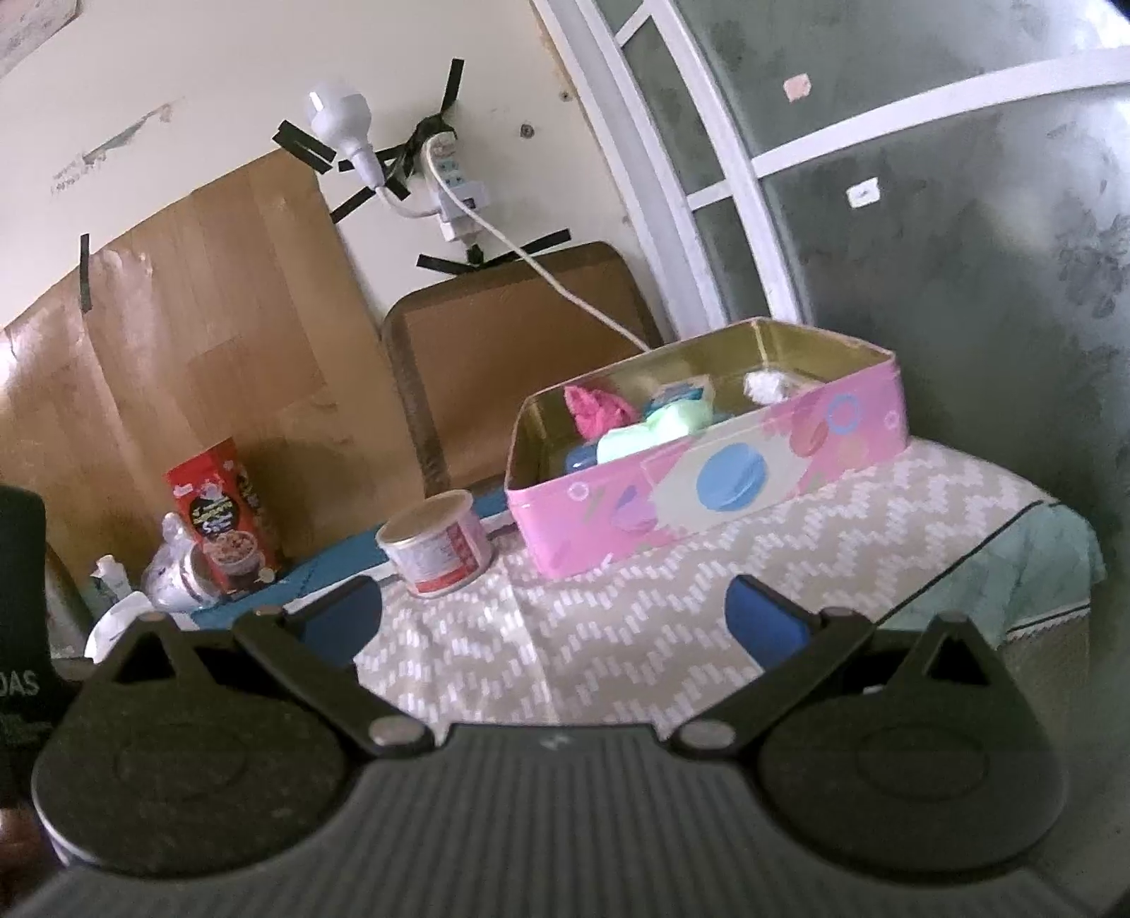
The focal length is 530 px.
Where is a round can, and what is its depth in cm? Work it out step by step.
Position in the image: (437, 544)
Endpoints: (396, 569), (481, 521)
Size in the image = √((481 − 396)² + (569 − 521)²) = 98 px
Actual size ≈ 7.3 cm
Depth = focal length × actual size ÷ size in the image = 530 × 7.3 ÷ 98 = 39.5 cm
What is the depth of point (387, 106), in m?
0.571
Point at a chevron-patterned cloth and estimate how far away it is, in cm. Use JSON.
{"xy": [635, 614], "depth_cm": 27.2}
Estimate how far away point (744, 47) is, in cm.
35.8
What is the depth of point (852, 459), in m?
0.306
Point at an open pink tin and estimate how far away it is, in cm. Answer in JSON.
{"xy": [713, 487], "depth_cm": 31.3}
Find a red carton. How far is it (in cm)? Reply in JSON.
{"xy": [222, 515], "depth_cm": 51.6}
